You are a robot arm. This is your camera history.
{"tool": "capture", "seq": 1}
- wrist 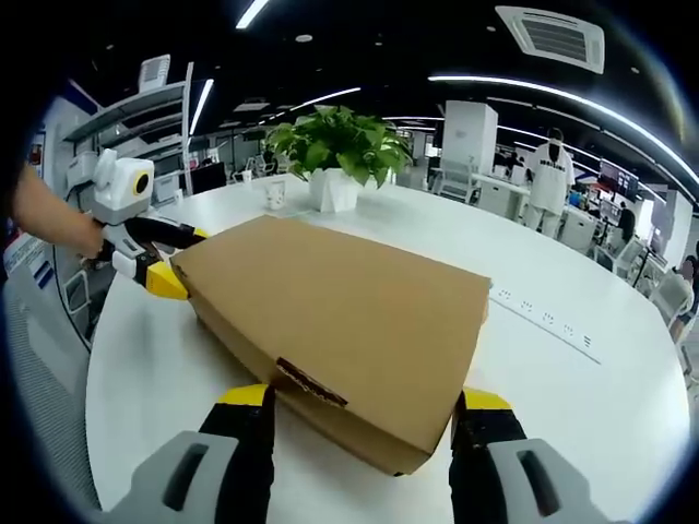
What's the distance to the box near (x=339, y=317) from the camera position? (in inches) approximately 5.0 inches
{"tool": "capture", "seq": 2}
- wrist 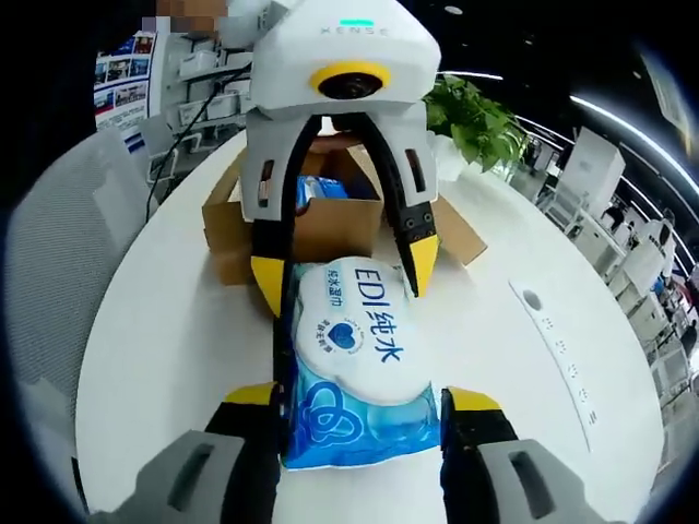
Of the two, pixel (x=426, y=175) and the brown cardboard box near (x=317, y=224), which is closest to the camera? pixel (x=426, y=175)
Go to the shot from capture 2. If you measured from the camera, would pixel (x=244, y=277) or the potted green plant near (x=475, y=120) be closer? pixel (x=244, y=277)
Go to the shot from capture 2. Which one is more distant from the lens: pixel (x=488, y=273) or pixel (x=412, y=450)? pixel (x=488, y=273)
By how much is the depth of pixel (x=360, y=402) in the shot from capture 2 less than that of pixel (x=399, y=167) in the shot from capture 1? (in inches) 16.5 inches
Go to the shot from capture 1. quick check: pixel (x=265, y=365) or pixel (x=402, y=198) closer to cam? pixel (x=265, y=365)
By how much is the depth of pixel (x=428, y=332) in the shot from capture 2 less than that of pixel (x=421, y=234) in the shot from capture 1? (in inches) 11.7 inches
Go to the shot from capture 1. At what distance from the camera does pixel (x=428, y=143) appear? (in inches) approximately 200.0 inches
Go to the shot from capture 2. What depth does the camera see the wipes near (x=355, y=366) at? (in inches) approximately 4.2 inches
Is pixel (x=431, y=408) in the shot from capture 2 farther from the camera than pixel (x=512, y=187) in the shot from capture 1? no
